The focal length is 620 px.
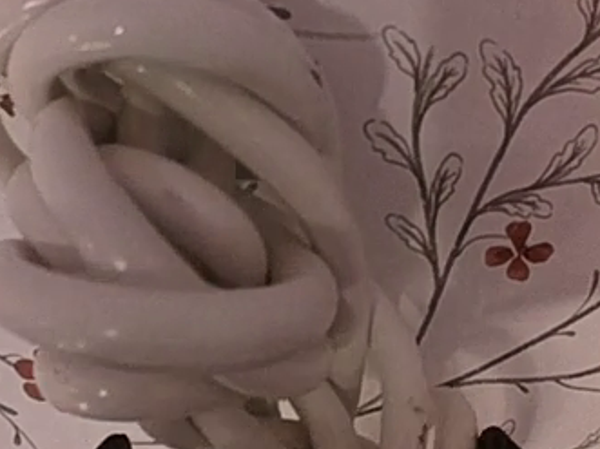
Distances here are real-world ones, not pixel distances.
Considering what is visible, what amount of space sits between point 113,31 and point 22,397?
117 millimetres

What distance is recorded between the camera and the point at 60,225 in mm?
61

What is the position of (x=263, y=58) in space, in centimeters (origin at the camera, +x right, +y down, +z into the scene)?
(-0.4, -1.8, 6.4)

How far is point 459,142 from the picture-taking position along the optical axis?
0.11 metres

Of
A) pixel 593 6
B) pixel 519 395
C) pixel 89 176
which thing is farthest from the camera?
pixel 519 395

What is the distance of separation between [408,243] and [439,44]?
3.7 cm

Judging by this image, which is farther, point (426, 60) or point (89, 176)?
point (426, 60)

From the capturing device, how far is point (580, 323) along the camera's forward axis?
11.7 cm

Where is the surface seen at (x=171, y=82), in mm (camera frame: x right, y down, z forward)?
(-14, -15, 63)

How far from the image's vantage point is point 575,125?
4.04 inches

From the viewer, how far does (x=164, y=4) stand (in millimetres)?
59

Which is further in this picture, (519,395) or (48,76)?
(519,395)

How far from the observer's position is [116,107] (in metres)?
0.07

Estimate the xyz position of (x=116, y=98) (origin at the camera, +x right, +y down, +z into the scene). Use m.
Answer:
(-0.021, -0.014, 0.067)

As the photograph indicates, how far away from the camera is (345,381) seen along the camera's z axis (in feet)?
0.29

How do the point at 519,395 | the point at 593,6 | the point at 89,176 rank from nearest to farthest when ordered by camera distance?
1. the point at 89,176
2. the point at 593,6
3. the point at 519,395

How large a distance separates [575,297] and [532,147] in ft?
0.11

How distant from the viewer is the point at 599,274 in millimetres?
113

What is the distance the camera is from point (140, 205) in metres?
0.07

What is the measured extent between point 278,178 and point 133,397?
30mm

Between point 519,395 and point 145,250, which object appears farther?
point 519,395
